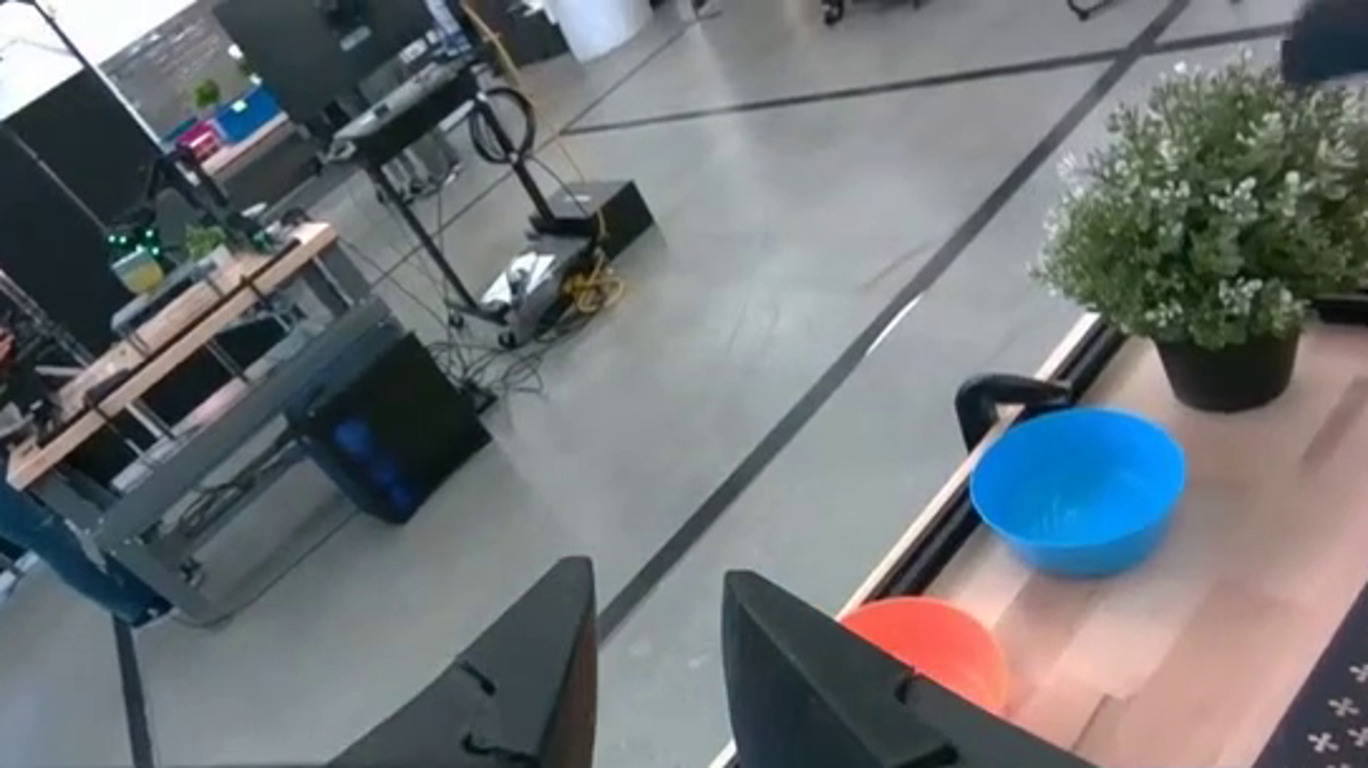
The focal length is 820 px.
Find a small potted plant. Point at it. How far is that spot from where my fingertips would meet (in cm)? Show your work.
Where the fingertips would meet: pixel (662, 603), depth ≈ 11.0 cm
Small potted plant: pixel (1220, 212), depth ≈ 42.5 cm
Ahead = object depth - fingertip depth = 42.5 - 11.0 = 31.5 cm
Right of the fingertips ≈ 32.4 cm
Down from the fingertips ≈ -15.0 cm
Distance = √(ahead² + right² + down²) = √(31.5² + 32.4² + (-15.0)²) = 47.6 cm
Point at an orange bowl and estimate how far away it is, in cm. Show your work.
Pixel: (923, 630)
Edges: (874, 602), (1008, 681)
Apparent size = √((1008 - 874)² + (681 - 602)²) = 156 px
Real size ≈ 8.8 cm
Depth = focal length × real size / apparent size = 820 × 8.8 / 156 = 46.3 cm
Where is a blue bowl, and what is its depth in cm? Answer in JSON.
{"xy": [1079, 477], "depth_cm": 55.0}
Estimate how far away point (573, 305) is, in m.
3.232
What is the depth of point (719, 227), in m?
3.142
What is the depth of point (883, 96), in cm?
329.6
